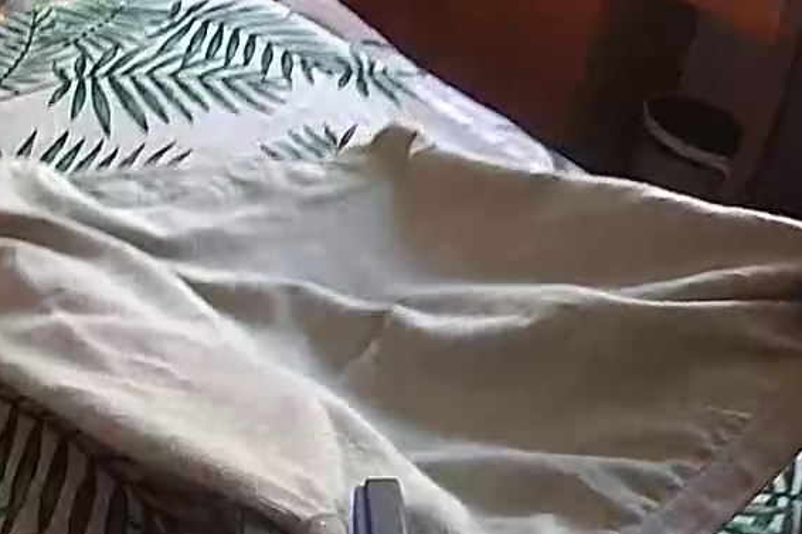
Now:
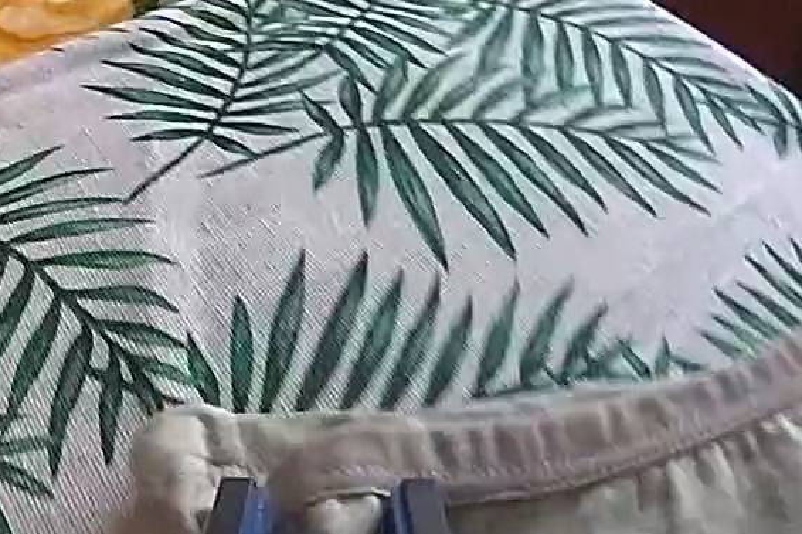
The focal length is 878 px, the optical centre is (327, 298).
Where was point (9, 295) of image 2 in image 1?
out of view
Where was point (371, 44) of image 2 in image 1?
[101, 41]
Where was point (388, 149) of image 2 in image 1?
[93, 87]
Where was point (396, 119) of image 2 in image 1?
[101, 74]
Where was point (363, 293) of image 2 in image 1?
[62, 145]
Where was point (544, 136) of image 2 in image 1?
[185, 80]
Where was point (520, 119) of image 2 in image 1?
[174, 73]
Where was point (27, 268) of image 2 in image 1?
out of view
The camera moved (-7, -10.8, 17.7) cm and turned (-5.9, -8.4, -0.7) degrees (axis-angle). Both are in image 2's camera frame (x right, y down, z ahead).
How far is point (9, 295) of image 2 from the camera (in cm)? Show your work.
Same point in image 1: out of view, so can't triangulate
Depth ≈ 20.4 cm
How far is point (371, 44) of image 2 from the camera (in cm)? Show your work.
Same point in image 1: (101, 41)
Lens distortion: too large to triangulate
Depth ≈ 27.7 cm
